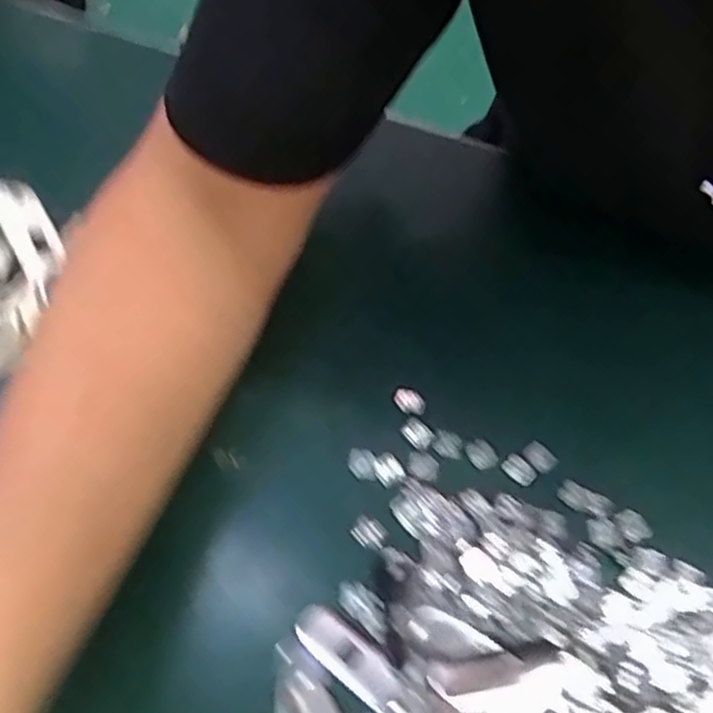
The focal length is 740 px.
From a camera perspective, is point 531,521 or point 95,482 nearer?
point 95,482

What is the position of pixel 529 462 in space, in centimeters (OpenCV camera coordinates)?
(7.8, 4.8, 33.1)

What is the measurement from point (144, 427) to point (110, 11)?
1.398 m

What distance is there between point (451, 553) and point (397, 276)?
0.148m

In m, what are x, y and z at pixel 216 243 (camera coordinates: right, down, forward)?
(-0.059, -0.048, 0.313)

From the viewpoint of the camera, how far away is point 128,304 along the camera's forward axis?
30.2cm

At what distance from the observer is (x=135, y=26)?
1.486 m

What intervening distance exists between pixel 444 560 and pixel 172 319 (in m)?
0.151

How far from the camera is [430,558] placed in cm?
31.6

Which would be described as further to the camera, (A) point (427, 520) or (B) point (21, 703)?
(A) point (427, 520)

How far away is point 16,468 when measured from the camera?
277 mm

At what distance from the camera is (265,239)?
0.329 m

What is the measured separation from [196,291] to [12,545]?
0.378ft

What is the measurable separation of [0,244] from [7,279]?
0.060 feet

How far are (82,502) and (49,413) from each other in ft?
0.117

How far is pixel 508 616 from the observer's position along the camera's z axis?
11.87 inches

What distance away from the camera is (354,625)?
1.020ft

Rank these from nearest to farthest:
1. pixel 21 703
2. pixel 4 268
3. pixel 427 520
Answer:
1. pixel 21 703
2. pixel 427 520
3. pixel 4 268

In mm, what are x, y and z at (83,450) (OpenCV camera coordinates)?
(-103, 35, 286)

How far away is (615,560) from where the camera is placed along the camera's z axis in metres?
0.310

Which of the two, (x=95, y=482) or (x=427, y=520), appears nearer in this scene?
(x=95, y=482)

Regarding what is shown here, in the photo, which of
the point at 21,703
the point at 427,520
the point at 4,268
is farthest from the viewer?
the point at 4,268

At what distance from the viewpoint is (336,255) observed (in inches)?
15.05
